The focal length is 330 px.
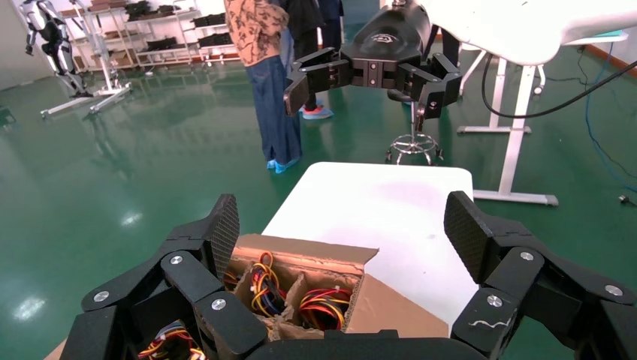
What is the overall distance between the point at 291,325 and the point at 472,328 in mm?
360

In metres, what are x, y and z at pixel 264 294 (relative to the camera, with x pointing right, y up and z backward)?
(-0.071, -0.143, -0.423)

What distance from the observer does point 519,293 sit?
0.087 m

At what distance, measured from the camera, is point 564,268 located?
0.326 ft

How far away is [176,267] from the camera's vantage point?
10.2 centimetres

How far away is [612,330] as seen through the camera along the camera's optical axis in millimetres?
80

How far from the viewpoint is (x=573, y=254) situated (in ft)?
4.822

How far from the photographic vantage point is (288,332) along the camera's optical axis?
399mm

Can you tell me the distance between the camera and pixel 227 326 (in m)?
0.079

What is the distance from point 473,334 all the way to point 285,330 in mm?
366

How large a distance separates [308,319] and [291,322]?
0.032 metres

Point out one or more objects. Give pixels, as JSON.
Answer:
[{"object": "person", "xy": [270, 74]}, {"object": "box", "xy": [391, 307]}]

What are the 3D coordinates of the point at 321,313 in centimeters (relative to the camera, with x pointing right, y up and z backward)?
(0.2, -17.5, -43.9)

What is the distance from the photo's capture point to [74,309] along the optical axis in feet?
5.263

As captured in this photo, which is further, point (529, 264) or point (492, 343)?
point (529, 264)

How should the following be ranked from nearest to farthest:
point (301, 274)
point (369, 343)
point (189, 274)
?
point (369, 343)
point (189, 274)
point (301, 274)

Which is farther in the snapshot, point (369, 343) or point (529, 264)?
point (529, 264)

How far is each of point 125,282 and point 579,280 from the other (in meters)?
0.135
